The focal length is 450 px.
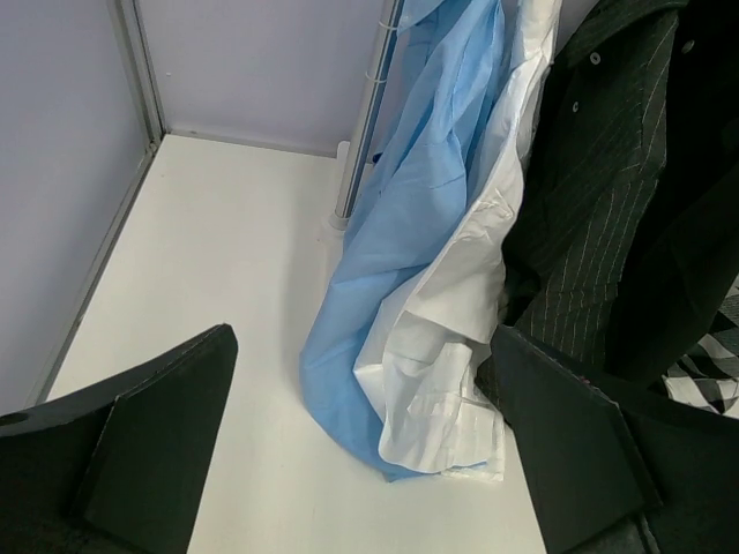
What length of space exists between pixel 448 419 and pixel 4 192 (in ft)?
1.592

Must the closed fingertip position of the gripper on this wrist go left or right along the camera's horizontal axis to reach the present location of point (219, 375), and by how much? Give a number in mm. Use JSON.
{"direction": "left", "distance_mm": 43}

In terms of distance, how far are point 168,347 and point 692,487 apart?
53.7 cm

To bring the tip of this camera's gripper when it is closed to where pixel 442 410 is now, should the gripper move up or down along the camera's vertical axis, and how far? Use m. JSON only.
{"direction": "down", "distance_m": 0.110}

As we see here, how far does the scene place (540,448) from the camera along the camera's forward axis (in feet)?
0.370

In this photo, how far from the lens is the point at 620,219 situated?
338mm

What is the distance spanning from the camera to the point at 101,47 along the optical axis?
55.7cm

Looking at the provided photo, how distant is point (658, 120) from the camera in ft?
1.049

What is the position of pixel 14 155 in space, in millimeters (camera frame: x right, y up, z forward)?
(-348, 123, 435)

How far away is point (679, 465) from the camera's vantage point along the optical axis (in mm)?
63

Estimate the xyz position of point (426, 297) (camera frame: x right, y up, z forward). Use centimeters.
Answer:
(5.4, -1.6, 44.2)

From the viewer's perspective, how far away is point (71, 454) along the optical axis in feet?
0.222

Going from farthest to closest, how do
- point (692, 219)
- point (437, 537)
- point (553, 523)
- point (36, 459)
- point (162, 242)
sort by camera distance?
point (162, 242) → point (437, 537) → point (692, 219) → point (553, 523) → point (36, 459)

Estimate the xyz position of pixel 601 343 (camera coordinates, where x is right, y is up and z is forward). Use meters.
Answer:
(0.215, -0.058, 0.419)

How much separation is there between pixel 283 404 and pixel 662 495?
471 mm

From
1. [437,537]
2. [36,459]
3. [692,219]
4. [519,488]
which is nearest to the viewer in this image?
[36,459]

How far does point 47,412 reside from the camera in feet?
0.255

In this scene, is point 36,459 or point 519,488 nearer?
point 36,459

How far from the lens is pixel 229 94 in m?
0.702

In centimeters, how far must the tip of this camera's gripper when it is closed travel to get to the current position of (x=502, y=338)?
4.4

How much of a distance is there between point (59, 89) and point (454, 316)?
494 millimetres

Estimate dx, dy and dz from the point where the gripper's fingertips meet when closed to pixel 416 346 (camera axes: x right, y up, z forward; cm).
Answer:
(5.2, -5.4, 35.3)

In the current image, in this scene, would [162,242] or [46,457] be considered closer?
[46,457]

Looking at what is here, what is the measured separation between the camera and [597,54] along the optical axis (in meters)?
0.420

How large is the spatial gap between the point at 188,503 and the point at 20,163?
1.581 ft

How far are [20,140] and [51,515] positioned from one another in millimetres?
510
